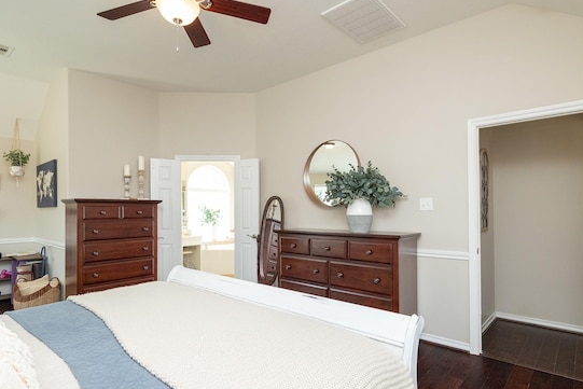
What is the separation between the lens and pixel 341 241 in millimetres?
2998

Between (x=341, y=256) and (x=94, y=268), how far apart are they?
2.38 m

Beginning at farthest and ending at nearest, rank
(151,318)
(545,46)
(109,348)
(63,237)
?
(63,237) > (545,46) > (151,318) > (109,348)

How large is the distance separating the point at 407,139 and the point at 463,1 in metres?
1.14

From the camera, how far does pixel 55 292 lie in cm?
380

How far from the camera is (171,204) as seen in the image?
4.43 m

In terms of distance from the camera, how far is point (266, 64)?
3.82m

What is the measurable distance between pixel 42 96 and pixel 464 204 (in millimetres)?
5006

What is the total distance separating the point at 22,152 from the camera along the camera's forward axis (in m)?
4.66

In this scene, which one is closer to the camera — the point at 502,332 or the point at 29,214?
the point at 502,332

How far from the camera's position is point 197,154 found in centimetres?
463

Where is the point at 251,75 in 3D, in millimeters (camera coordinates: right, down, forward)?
(-468, -1386, 4134)

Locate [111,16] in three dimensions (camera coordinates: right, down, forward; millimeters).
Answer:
(-1145, -1129, 2257)

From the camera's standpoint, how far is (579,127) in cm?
345

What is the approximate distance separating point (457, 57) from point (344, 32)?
1.00 meters

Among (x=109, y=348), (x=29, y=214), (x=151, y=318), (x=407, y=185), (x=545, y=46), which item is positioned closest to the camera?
(x=109, y=348)

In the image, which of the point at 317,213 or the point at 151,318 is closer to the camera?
the point at 151,318

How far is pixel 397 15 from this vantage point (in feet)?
9.54

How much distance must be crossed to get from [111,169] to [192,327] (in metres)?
3.35

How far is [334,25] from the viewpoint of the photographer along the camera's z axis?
3040 mm

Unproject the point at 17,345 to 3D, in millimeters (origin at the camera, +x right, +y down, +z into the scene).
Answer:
(-750, 414, 941)

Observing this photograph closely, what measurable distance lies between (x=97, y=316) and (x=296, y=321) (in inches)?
36.9
